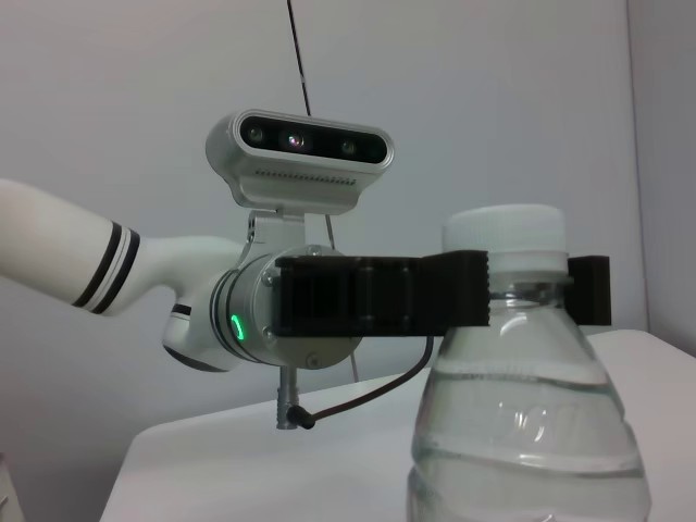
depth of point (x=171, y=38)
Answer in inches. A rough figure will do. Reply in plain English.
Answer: The estimated depth of point (x=171, y=38) from the camera is 26 in.
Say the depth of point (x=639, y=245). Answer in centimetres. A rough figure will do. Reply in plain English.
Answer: From the viewpoint of this photo, point (x=639, y=245) is 79 cm away.
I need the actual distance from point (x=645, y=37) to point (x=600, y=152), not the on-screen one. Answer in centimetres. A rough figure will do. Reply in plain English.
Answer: The distance separating point (x=645, y=37) and point (x=600, y=152) is roughly 13 cm.
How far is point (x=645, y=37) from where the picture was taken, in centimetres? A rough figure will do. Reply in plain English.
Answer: The estimated depth of point (x=645, y=37) from the camera is 70 cm.
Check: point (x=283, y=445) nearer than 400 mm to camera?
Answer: No
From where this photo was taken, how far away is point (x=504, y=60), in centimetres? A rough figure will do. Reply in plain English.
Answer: From the viewpoint of this photo, point (x=504, y=60) is 72 cm away.
